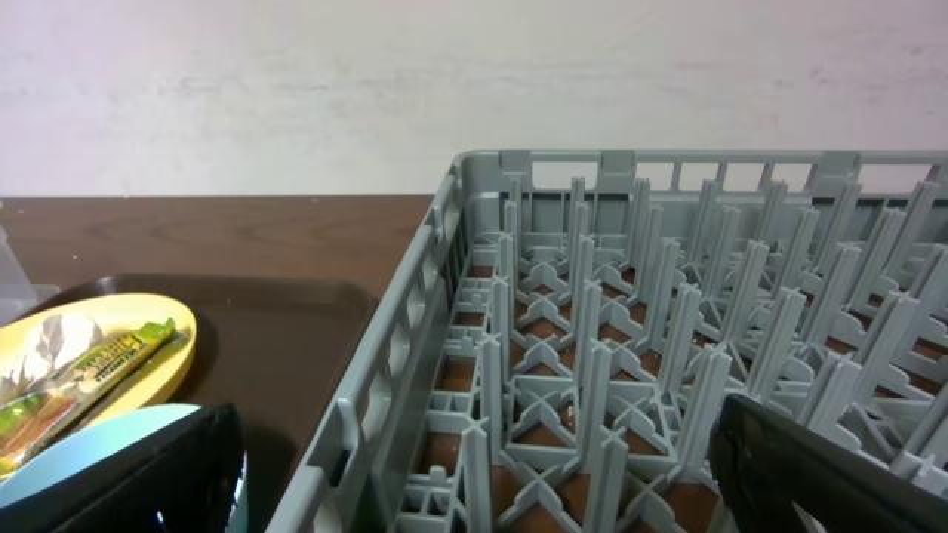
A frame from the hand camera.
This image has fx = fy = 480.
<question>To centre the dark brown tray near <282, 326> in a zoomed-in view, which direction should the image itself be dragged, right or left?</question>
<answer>right</answer>
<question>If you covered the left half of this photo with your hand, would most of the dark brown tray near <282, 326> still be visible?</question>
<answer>no</answer>
